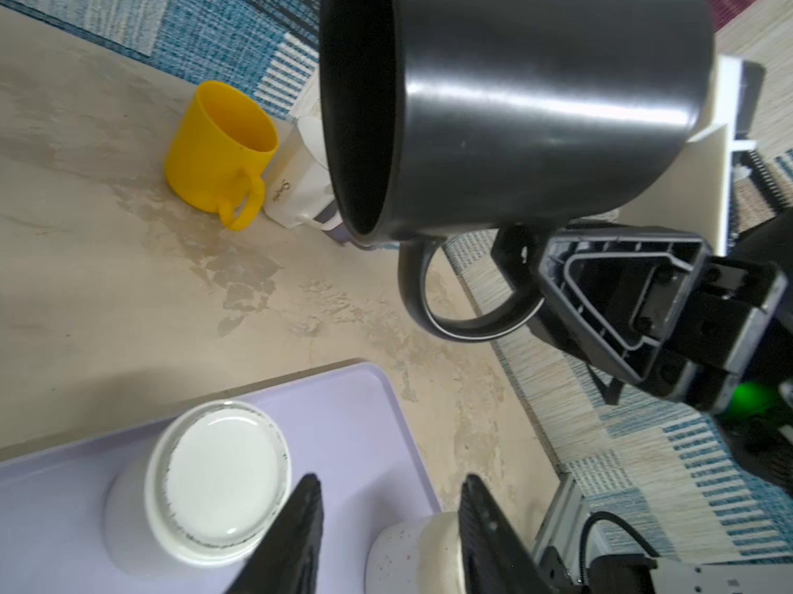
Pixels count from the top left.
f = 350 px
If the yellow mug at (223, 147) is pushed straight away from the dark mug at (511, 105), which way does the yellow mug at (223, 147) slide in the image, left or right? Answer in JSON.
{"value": "left"}

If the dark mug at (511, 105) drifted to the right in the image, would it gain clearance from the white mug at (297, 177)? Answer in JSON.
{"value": "yes"}

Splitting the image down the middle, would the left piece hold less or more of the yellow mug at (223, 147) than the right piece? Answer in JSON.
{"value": "more"}

